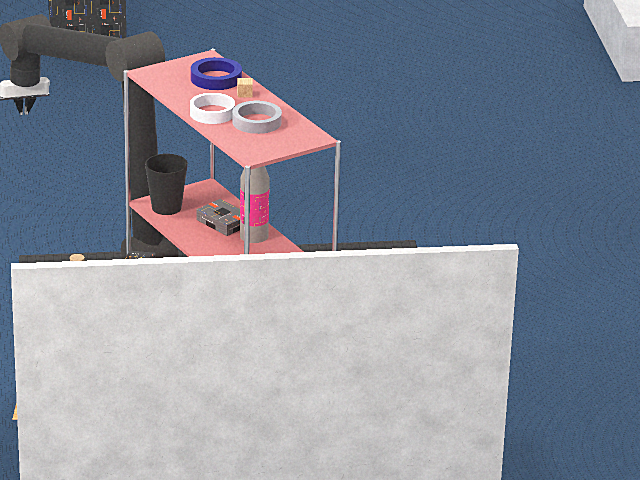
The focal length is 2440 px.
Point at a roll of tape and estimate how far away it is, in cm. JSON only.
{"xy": [215, 80], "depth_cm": 499.5}
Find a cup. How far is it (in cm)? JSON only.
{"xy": [166, 182], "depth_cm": 512.6}
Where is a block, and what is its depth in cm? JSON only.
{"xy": [245, 87], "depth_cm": 497.0}
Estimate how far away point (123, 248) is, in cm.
545.0
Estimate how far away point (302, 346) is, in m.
4.640
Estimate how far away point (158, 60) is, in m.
5.245
